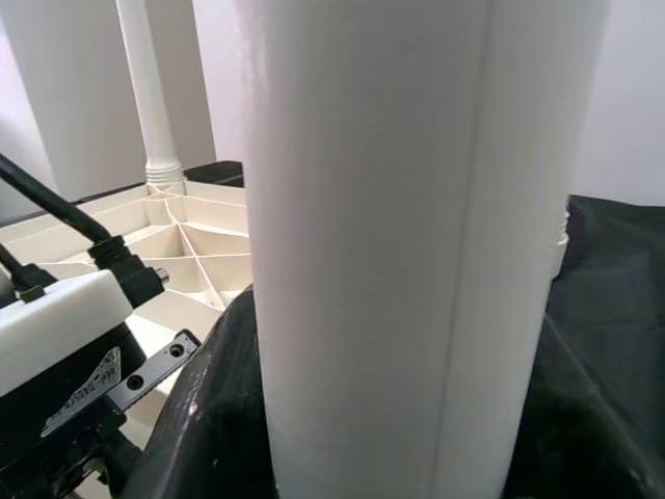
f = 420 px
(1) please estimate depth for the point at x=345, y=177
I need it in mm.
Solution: about 48 millimetres
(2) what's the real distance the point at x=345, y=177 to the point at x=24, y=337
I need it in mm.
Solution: about 90 millimetres
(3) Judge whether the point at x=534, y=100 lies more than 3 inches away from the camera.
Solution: no
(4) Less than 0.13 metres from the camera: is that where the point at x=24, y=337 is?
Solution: yes
